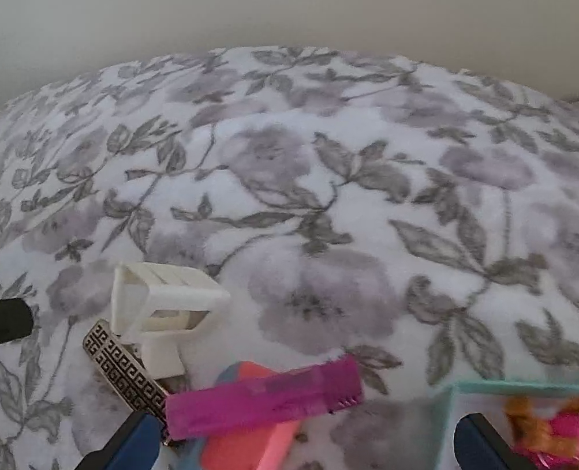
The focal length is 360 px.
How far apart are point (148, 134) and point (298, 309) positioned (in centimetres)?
22.5

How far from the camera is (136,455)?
0.08 meters

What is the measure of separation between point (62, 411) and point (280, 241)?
16.4 cm

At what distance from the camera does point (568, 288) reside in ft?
0.52

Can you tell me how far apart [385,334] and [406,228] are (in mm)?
66

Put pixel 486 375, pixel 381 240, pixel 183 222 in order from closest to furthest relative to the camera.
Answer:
pixel 486 375
pixel 381 240
pixel 183 222

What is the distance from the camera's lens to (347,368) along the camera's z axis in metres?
0.13

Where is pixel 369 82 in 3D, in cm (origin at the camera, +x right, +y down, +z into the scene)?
(6.9, -14.1, 29.7)

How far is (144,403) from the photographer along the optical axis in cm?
14.3

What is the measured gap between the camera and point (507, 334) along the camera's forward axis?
14.8 cm

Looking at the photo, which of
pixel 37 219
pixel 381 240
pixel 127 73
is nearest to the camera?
pixel 381 240

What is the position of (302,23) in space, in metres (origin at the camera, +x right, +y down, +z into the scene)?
(0.011, -0.250, 0.361)

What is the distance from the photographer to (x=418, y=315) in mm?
161

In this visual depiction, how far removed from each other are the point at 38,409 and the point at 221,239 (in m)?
0.16

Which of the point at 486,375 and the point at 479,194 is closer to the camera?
the point at 486,375

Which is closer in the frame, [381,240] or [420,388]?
[420,388]

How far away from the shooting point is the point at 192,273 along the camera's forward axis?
0.575 ft

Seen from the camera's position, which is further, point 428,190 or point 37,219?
point 37,219

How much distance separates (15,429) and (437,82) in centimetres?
43.1

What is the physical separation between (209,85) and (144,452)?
13.20 inches

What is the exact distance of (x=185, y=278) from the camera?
0.528ft

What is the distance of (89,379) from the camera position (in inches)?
6.65

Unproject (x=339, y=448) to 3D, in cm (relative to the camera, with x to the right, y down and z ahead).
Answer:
(2.2, 9.3, 13.4)
